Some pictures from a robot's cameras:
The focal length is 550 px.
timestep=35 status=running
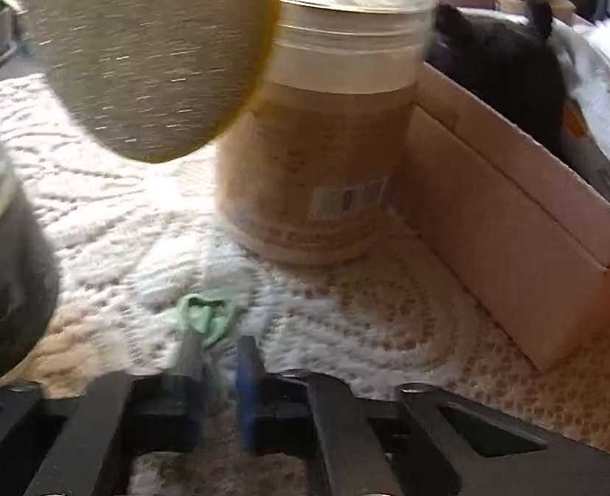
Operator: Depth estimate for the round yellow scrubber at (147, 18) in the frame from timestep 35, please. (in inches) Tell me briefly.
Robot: Roughly 6.4 in from the viewpoint.
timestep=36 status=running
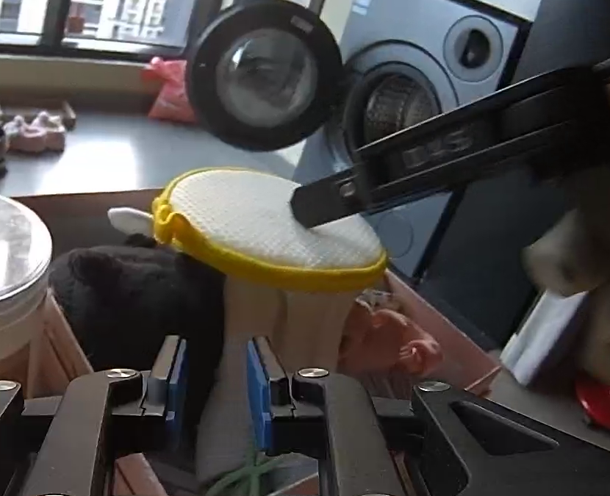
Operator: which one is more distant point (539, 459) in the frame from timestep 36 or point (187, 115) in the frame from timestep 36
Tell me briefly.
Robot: Point (187, 115) in the frame from timestep 36 lies farther out.
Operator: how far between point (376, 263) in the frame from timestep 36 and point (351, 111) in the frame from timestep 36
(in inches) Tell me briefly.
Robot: Somewhere around 62.6 in.
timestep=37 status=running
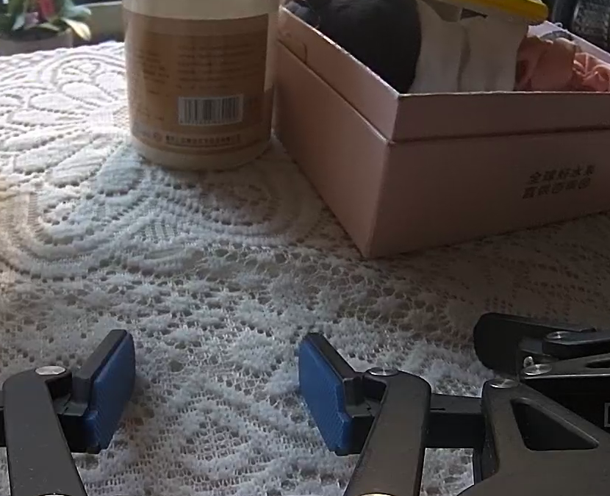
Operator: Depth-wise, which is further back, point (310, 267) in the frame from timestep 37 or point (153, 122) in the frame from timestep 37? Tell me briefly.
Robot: Point (153, 122) in the frame from timestep 37, it's more distant.
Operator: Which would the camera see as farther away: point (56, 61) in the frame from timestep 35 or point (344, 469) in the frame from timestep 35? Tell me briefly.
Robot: Farther: point (56, 61) in the frame from timestep 35
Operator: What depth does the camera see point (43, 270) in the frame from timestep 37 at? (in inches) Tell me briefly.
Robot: About 7.5 in.
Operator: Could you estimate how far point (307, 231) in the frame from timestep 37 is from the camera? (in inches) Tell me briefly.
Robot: Looks like 9.1 in.
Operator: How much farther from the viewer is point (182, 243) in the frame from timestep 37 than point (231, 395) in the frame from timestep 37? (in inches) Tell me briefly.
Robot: Something like 2.1 in.
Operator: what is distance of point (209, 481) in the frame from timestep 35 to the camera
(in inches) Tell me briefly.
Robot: Its depth is about 6.0 in.
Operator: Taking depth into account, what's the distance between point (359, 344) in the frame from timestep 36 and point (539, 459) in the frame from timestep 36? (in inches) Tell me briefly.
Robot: That's roughly 7.5 in.
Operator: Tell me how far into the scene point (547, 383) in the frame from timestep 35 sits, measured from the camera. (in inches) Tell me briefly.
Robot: Estimated at 7.8 in.
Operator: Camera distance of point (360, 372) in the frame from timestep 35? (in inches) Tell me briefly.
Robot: Estimated at 7.5 in.
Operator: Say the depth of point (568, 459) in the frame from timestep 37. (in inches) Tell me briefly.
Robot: It's about 2.8 in away.
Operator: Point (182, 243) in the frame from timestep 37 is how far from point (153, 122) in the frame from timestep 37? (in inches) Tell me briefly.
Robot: 2.8 in or so.
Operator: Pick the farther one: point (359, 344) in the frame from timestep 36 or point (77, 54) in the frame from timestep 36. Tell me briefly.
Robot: Looks like point (77, 54) in the frame from timestep 36.
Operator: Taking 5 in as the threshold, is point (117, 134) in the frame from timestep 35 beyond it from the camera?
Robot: Yes.
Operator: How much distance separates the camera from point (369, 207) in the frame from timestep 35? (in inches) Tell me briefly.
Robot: It's roughly 8.5 in from the lens.
